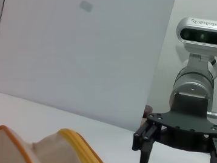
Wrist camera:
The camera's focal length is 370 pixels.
What distance separates the spot at pixel (x=8, y=78) from the spot at pixel (x=24, y=65)? Answer in centimeters. Just the number. Answer: 5.6
camera to the spot at pixel (x=10, y=99) distance pls
Answer in centimeters. Just the number. Answer: 92.3
How far away from the viewer does the spot at pixel (x=87, y=122) sit? Answer in centimeters. Just the number. Answer: 89.2
How far off is the spot at pixel (x=147, y=131) from whoever took this picture? Answer in centimeters. Just the number. Answer: 45.8
So how far away from us is the spot at pixel (x=80, y=64) in this picture? Answer in centimeters. Just the number. Answer: 92.1
Need depth of the spot at pixel (x=24, y=65) from the camera. Answer in centimeters. Just the number. Answer: 94.7
Depth to the spot at pixel (x=8, y=78), please. Answer in centimeters. Just the number. Answer: 95.9
Report the depth value at the spot at pixel (x=150, y=72). Answer in centimeters. Just the number. Answer: 89.8
